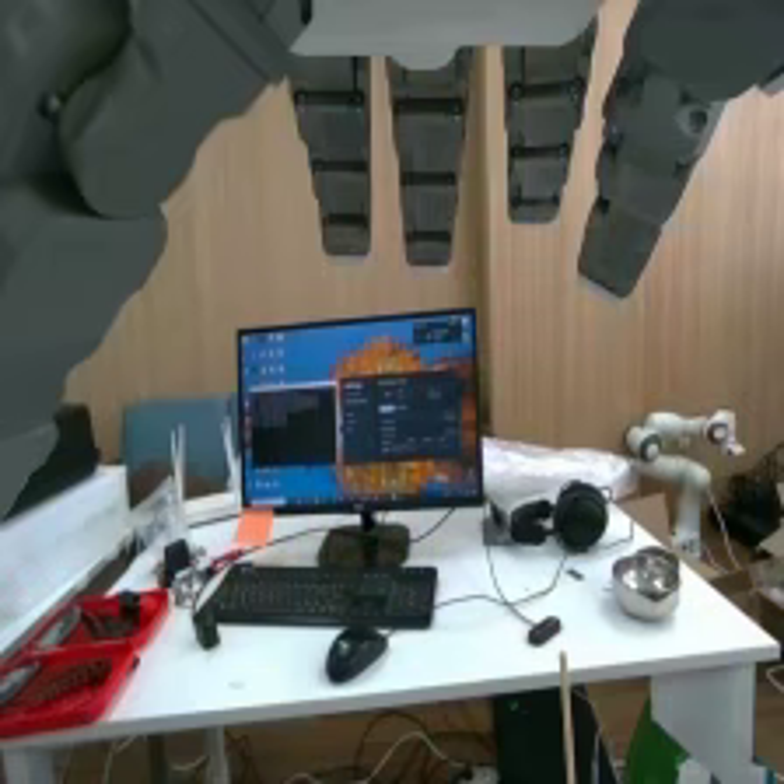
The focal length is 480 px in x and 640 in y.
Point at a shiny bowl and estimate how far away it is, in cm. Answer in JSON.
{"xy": [645, 582], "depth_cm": 80.7}
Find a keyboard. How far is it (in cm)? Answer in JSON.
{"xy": [250, 593], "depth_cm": 93.9}
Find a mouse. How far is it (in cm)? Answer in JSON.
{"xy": [355, 649], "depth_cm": 73.7}
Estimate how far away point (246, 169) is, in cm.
263.9
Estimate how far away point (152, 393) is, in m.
2.683
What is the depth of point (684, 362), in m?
2.671
